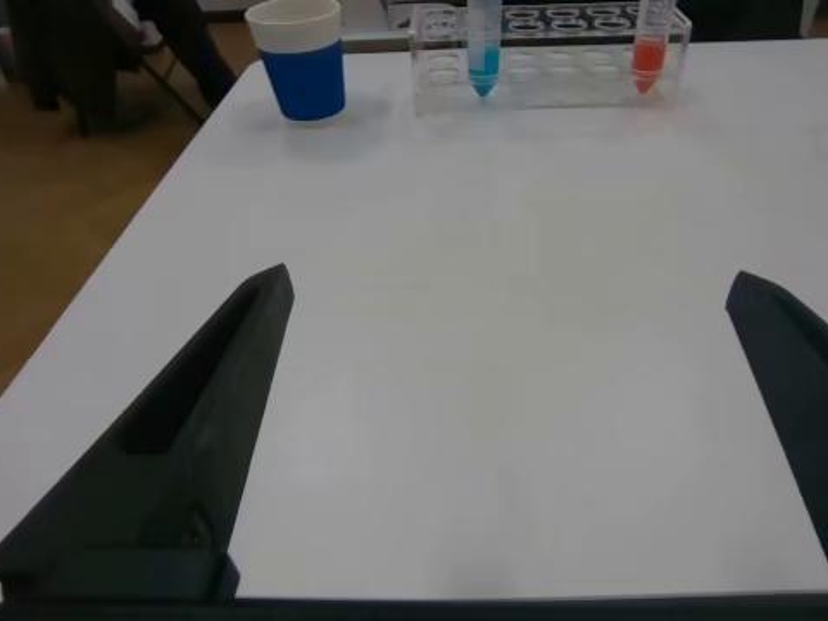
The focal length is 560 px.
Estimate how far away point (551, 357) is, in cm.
29.5
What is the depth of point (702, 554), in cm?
22.0
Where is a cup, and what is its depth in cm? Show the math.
Position in the image: (292, 25)
Opposite edges: (265, 62), (342, 58)
Apparent size = √((342 − 265)² + (62 − 58)²) = 77 px
Actual size ≈ 6.3 cm
Distance = focal length × actual size ÷ apparent size = 560 × 6.3 ÷ 77 = 45.8 cm
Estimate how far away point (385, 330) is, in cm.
31.4
